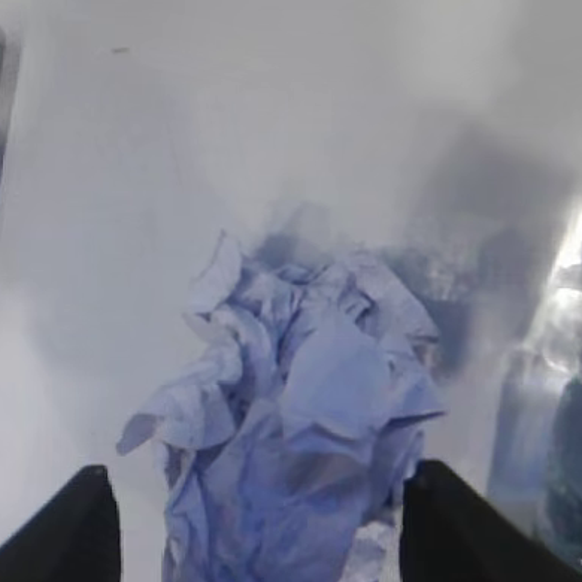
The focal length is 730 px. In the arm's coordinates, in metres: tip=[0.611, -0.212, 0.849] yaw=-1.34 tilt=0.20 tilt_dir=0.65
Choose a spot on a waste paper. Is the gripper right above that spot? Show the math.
Waste paper: at (296, 448)
Where the gripper would land: (255, 473)
Offset right in the image ≈ 0.007 m
Offset up in the image ≈ 0.004 m
Image right, in the arm's axes = (cos(yaw), sin(yaw)) = (cos(-1.34), sin(-1.34)) = (0.229, -0.973)
Image up, in the arm's axes = (-sin(yaw), cos(yaw)) = (0.973, 0.229)
Move = offset right × image right + offset up × image up = 0.007 × (0.229, -0.973) + 0.004 × (0.973, 0.229) = (0.005, -0.006) m
New position = tip + move = (0.611, -0.212) + (0.005, -0.006) = (0.616, -0.218) m
Distance to move = √(0.005² + (-0.006)²) = 0.008 m
Lined up (within 0.02 m)? 0.008 < 0.02, so yes
